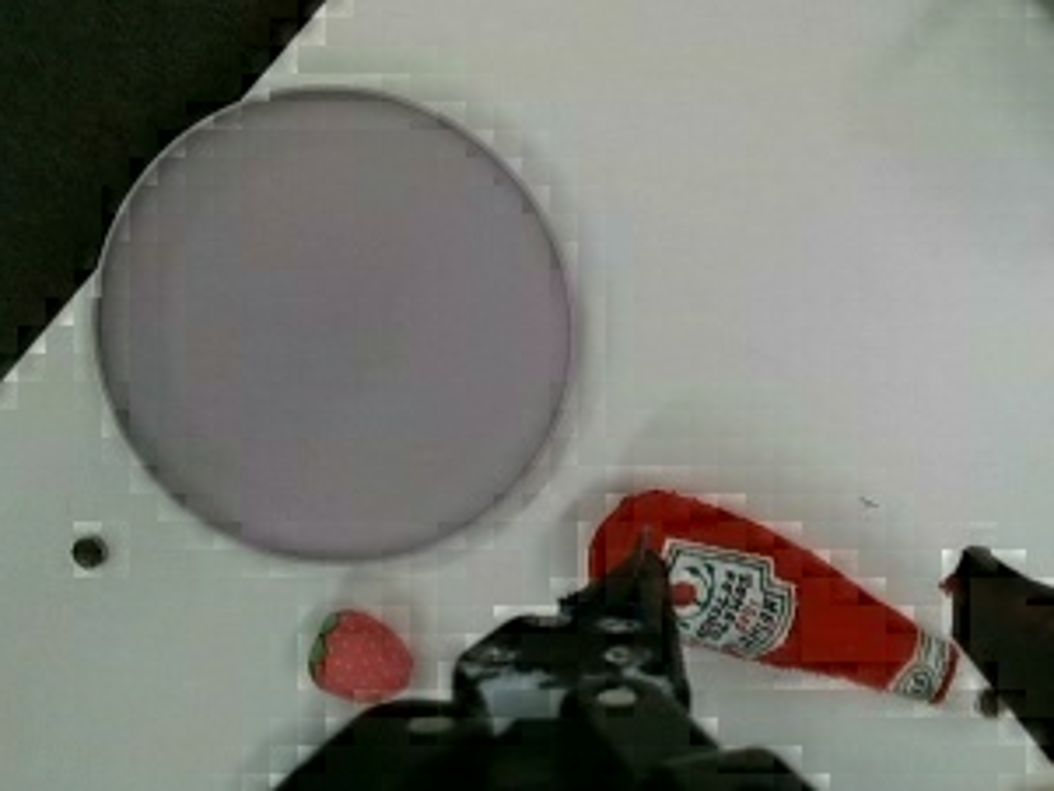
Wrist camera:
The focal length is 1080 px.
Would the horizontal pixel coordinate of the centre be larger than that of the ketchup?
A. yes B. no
B
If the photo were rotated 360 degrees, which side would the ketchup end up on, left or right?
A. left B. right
B
